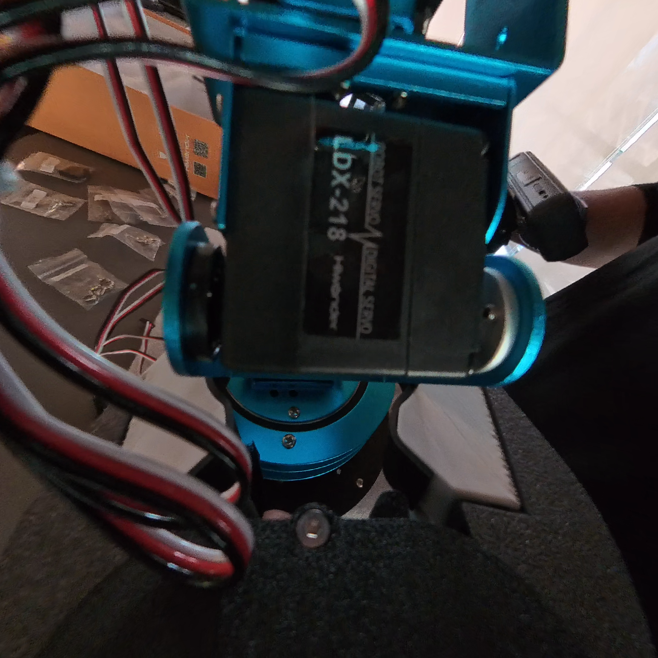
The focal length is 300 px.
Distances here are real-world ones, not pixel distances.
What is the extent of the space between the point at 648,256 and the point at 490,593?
14.00 inches

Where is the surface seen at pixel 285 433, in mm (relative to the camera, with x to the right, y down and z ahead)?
(-19, 45, 128)

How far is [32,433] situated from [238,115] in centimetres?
5.8

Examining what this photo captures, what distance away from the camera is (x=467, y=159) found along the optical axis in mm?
59

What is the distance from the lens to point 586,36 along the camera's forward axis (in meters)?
2.52

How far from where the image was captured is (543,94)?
2.79 meters

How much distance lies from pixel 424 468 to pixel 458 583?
22mm

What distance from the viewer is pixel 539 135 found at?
2.70 meters

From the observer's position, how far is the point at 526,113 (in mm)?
2940

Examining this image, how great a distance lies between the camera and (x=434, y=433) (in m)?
0.07

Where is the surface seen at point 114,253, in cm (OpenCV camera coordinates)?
(-20.5, -7.2, 28.2)

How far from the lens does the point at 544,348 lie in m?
0.31

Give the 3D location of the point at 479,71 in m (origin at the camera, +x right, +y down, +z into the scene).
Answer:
(0.027, -0.047, 0.057)

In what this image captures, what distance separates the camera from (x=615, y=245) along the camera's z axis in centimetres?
34.9

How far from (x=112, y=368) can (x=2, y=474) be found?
0.20 meters

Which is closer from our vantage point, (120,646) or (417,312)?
(120,646)

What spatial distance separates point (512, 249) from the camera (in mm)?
2349

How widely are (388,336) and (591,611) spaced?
2.02 inches

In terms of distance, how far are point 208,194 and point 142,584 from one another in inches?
16.51
